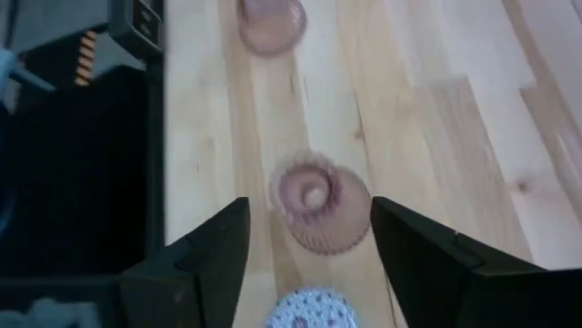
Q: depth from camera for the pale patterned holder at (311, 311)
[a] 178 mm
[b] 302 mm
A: [a]
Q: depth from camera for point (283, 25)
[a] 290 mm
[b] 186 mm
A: [a]
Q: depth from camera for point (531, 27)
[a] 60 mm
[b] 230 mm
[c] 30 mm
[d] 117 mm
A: [b]
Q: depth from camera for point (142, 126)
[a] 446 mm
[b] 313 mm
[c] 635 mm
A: [b]
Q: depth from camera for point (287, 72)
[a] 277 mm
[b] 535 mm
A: [a]
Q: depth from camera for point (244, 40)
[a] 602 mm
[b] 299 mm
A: [b]
